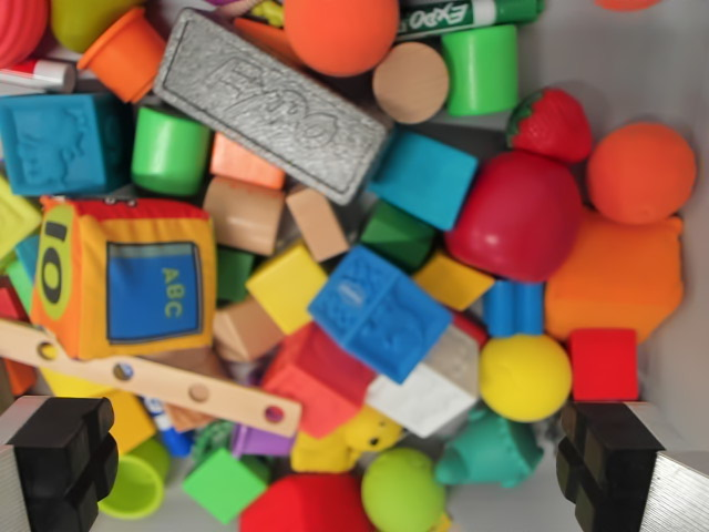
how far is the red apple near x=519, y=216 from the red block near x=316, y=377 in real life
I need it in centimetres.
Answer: Best guess: 15.4cm.
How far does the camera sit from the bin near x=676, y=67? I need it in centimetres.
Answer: I'd say 35.2cm.
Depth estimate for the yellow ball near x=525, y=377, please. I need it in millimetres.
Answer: I'd estimate 360mm.
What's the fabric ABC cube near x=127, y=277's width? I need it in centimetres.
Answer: Maybe 9.5cm.
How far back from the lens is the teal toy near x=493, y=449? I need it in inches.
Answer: 15.1in.
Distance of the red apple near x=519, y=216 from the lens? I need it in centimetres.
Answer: Around 31.1cm.
